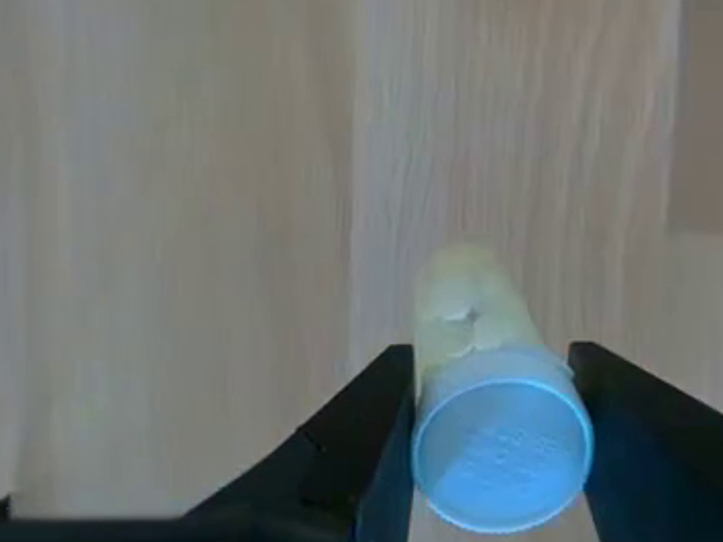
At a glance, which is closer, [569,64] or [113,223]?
[569,64]

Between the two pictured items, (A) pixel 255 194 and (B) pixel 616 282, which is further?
(A) pixel 255 194

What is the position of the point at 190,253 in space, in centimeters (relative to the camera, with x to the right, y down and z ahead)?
(-5.1, -0.5, 20.5)

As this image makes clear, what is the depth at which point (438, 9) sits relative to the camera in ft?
0.588

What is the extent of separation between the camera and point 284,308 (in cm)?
20.1

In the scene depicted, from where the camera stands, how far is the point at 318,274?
0.197 m

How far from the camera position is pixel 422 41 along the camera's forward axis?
18.1cm

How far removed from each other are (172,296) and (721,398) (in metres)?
0.186

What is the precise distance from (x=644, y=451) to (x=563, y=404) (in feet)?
0.050

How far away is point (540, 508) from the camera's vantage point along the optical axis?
9.0 centimetres

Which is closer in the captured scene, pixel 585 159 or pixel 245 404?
pixel 585 159

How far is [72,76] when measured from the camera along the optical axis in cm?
20.5

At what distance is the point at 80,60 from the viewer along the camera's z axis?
0.667ft

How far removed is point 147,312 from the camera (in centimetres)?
21.0

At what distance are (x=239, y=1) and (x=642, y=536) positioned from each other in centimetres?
17.3

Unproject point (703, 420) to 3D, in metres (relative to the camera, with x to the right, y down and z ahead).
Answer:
(0.041, 0.018, 0.074)
